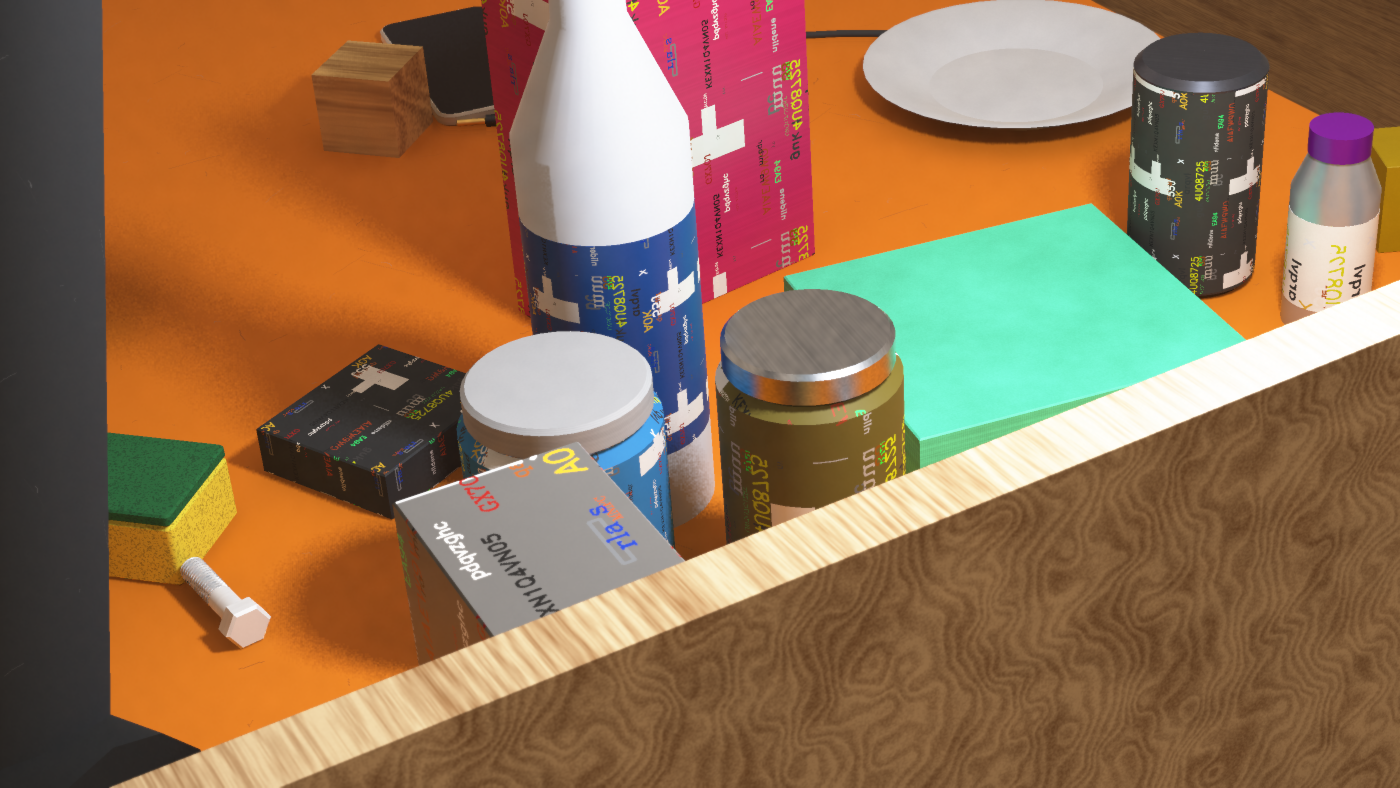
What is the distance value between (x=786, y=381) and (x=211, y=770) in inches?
17.47

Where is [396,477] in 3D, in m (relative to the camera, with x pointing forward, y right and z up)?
(1.071, -0.139, -0.038)

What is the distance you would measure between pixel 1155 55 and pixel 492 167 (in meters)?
0.411

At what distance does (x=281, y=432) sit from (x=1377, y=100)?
2.130 meters

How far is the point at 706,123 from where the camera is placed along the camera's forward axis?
117.7cm

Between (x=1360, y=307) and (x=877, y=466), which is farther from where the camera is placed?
(x=877, y=466)

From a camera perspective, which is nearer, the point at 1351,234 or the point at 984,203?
the point at 1351,234

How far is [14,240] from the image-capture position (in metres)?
0.660

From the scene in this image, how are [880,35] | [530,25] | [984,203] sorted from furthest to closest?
1. [880,35]
2. [984,203]
3. [530,25]

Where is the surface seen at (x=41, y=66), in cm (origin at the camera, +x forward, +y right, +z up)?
(65.0, -18.3, 9.1)

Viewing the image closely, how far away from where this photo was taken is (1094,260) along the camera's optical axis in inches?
46.20

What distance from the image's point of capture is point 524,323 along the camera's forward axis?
1.221m

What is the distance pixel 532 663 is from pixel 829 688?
0.263ft

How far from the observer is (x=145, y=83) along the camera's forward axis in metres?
1.511

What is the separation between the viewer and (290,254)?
1.302m

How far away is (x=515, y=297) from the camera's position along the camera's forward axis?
1.245m

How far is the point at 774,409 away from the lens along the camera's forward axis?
2.989 feet
